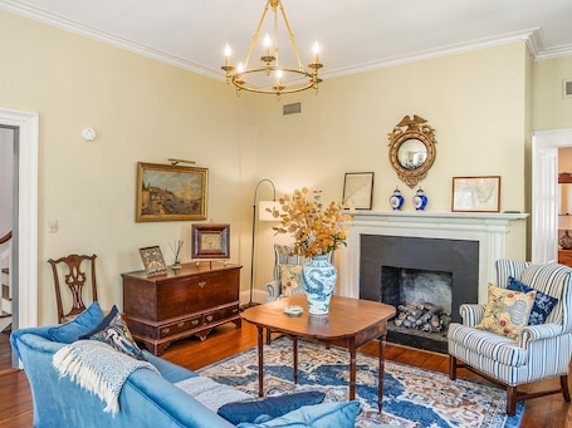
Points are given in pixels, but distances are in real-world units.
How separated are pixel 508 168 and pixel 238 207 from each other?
3349mm

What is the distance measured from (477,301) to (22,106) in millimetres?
4756

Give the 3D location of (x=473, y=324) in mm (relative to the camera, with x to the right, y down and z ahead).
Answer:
(1610, 958, 3707)

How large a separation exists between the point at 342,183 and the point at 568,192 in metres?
4.72

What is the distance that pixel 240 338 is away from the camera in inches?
186

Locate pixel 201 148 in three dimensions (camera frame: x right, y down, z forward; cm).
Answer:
(-109, -84, 545)

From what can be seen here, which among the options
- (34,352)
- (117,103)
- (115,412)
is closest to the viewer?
(115,412)

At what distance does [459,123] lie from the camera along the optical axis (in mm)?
4761

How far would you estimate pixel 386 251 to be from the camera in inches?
200

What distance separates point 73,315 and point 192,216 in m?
1.84

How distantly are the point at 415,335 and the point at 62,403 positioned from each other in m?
3.74

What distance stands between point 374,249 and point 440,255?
77 cm

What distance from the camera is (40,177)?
3.81 m

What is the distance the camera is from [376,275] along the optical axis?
16.9 ft

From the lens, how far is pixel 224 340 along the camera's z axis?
4.65 metres

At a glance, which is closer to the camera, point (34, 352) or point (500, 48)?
point (34, 352)

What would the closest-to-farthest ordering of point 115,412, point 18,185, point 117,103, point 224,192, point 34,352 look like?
point 115,412 < point 34,352 < point 18,185 < point 117,103 < point 224,192

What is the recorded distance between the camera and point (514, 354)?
121 inches

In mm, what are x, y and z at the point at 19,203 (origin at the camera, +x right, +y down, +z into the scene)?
(-2388, -89, 3698)

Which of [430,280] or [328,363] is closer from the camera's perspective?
[328,363]

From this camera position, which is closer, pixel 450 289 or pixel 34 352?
pixel 34 352

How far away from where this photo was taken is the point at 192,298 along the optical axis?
180 inches

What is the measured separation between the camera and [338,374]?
12.3ft
